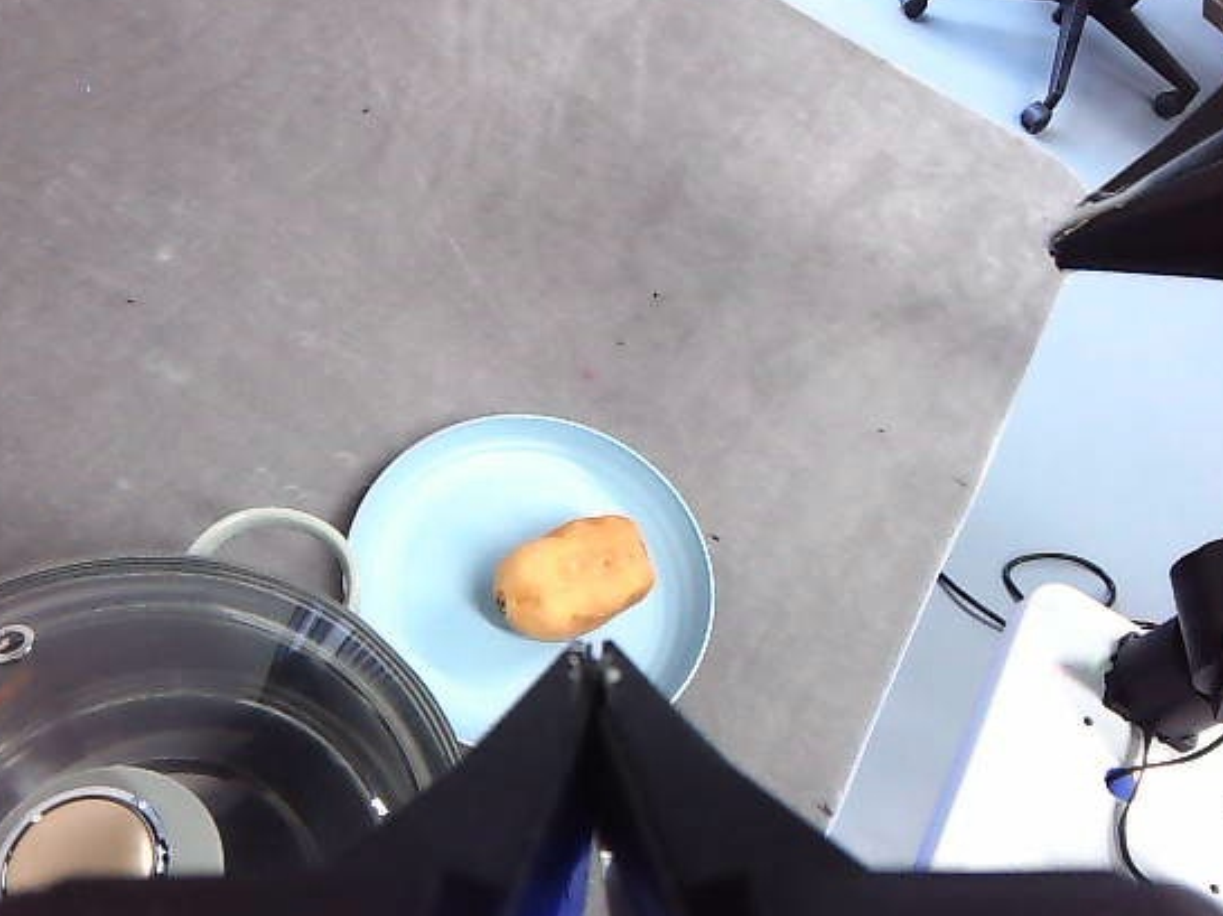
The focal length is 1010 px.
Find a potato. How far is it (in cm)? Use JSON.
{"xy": [570, 578], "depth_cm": 52.6}
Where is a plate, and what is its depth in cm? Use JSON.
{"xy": [442, 522], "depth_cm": 57.1}
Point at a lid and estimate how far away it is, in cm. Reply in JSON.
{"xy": [195, 693], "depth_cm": 39.8}
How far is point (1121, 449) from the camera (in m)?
1.84
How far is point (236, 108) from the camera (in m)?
0.70
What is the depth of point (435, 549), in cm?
56.1
